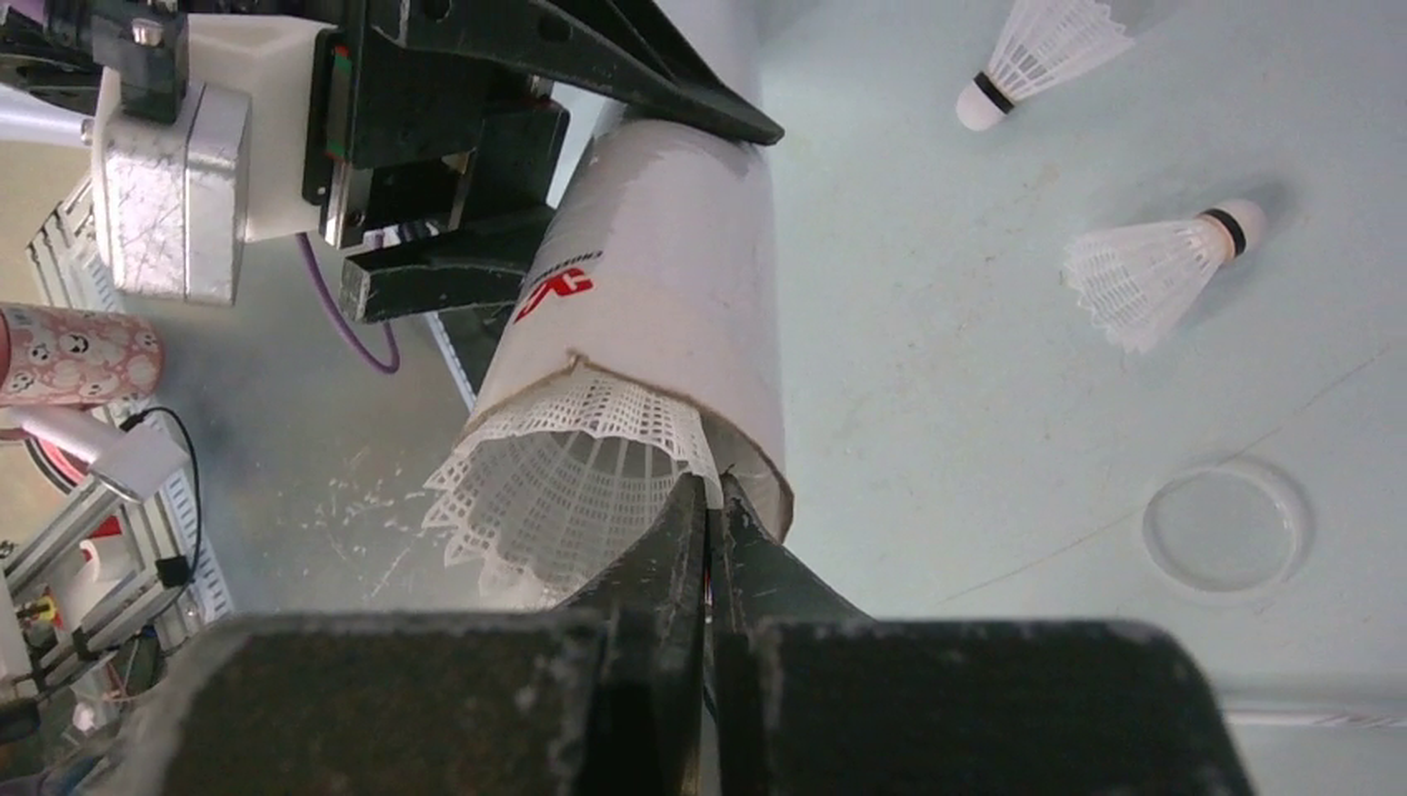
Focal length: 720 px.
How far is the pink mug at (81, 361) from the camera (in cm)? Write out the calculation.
True size ≈ 8.6 cm
Edges: (81, 310), (81, 405)
Apparent size = 405 - 310 = 95 px
Depth = focal length · true size / apparent size = 720 · 8.6 / 95 = 65.2 cm
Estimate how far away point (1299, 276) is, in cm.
33.5
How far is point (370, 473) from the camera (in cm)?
57.7
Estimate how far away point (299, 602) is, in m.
0.613
